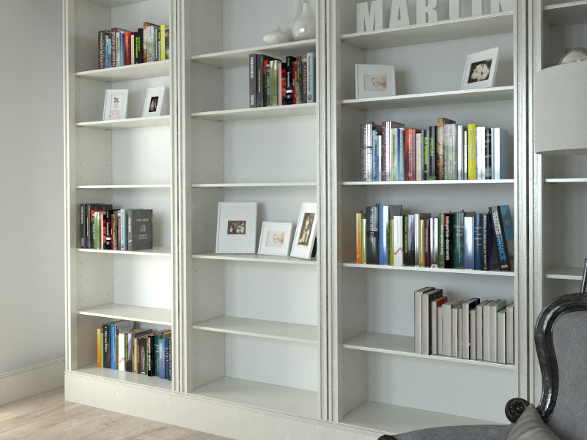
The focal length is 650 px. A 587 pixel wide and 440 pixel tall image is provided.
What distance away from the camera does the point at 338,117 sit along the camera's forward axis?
3.20m

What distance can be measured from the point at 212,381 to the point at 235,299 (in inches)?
19.9

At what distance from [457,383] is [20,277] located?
292 cm

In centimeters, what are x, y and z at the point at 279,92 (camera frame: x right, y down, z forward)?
(-7, -67, 342)

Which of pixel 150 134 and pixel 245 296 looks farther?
pixel 150 134

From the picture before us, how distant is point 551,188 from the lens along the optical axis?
3.00 m

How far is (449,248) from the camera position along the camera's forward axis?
9.79 feet

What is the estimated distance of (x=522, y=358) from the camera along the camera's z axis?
9.09 feet

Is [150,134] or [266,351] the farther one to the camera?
[150,134]

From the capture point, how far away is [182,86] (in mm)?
3710

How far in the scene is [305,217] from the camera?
11.7ft

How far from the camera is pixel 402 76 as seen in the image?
3.40 metres

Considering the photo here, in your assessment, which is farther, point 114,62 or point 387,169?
point 114,62

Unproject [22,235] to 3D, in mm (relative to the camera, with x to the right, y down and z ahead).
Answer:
(-1817, 101, 4426)

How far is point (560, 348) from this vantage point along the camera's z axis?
202 centimetres

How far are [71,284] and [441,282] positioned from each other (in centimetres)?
238

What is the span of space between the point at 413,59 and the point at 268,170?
1.08 m

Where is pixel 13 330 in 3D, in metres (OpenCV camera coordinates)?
(-1.85, 0.73, 4.39)

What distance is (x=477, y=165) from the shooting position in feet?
9.59

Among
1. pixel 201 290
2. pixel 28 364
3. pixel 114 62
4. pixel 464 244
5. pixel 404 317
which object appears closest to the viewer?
pixel 464 244

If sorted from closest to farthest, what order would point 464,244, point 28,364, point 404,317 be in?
point 464,244, point 404,317, point 28,364

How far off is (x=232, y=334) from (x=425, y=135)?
1.80 metres

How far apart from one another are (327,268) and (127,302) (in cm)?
185
